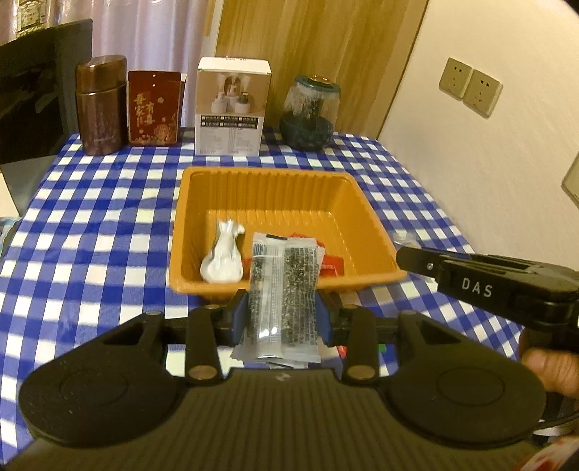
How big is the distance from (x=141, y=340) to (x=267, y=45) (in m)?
0.616

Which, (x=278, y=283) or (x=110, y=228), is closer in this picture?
(x=278, y=283)

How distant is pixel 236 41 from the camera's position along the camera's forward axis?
0.475 meters

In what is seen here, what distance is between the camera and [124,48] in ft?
3.147

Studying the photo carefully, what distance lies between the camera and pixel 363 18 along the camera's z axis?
48.4cm

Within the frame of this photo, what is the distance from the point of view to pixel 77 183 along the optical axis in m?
0.380

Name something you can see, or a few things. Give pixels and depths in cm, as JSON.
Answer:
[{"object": "dark seaweed-type packet", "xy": [284, 290], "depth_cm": 15.0}, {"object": "orange tray", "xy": [268, 181], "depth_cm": 41.0}, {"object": "checked bench", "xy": [91, 217], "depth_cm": 34.0}, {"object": "white crumpled wrapper", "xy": [223, 259], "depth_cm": 31.3}]

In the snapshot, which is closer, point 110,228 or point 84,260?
point 84,260

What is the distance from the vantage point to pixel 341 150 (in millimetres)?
654

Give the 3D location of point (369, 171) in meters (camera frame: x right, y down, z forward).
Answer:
(0.207, -0.138, 0.608)

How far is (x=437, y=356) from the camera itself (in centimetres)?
6.0

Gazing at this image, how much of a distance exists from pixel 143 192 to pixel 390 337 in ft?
1.410

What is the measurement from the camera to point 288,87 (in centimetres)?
58.9

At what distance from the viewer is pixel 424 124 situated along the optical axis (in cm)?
59.2

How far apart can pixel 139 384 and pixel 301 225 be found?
15.18 inches

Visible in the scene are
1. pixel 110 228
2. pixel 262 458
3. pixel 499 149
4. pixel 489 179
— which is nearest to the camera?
pixel 262 458

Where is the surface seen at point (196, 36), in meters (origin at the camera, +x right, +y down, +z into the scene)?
(-0.423, -0.948, 1.029)

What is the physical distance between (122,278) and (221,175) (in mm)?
202
